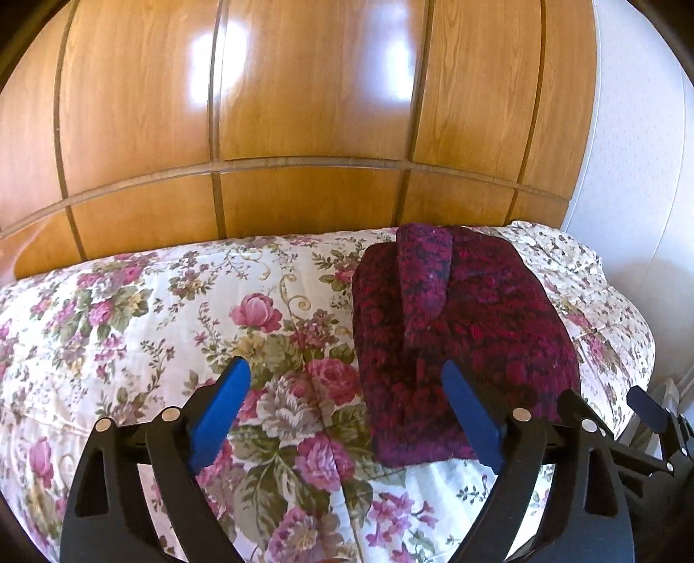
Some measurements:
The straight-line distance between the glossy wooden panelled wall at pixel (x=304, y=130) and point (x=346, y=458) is 0.51 metres.
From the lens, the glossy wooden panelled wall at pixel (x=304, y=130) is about 0.43 metres away.
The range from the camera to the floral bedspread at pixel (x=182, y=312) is 0.30 metres.
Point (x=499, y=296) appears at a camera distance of 0.21 metres.
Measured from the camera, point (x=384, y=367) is 0.19 metres away.
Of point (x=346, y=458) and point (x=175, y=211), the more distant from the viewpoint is point (x=175, y=211).
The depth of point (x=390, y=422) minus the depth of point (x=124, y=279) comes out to -0.17 metres.
